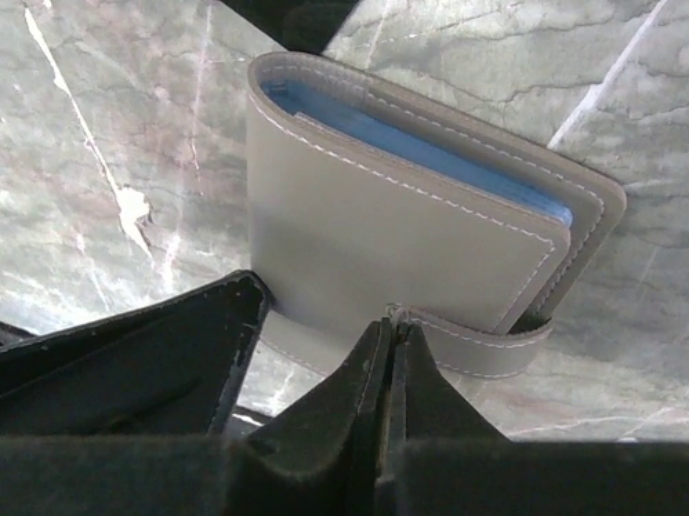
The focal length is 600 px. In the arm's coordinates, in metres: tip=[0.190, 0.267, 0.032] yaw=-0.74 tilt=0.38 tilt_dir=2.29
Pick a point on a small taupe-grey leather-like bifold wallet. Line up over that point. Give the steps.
Small taupe-grey leather-like bifold wallet: at (430, 221)
Going straight down, the gripper lands at: (405, 312)
Error right in the image ≈ 0.007 m
Error up in the image ≈ 0.034 m
Image right, in the arm's axes = (cos(yaw), sin(yaw)) = (cos(-0.74), sin(-0.74)) = (0.738, -0.674)
Image up, in the arm's axes = (-sin(yaw), cos(yaw)) = (0.674, 0.738)
Move = error right × image right + error up × image up = 0.007 × (0.738, -0.674) + 0.034 × (0.674, 0.738) = (0.028, 0.020) m
Goal = tip + move = (0.190, 0.267) + (0.028, 0.020) = (0.218, 0.287) m
Distance to move = √(0.028² + 0.020²) = 0.034 m
Lined up already (within 0.02 m)? 0.034 ≥ 0.02, so no
